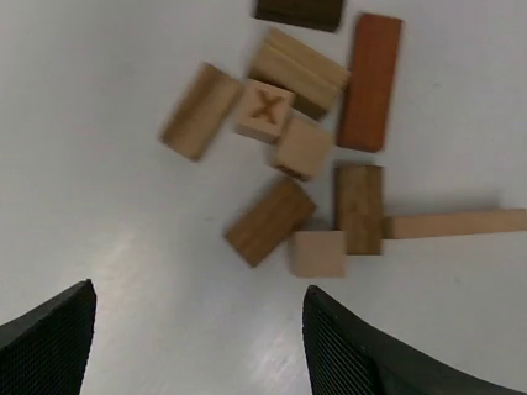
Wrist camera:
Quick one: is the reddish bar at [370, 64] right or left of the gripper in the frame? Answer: right
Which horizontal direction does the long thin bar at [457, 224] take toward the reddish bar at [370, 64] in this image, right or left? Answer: left
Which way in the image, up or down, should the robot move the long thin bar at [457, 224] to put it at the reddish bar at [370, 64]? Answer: up
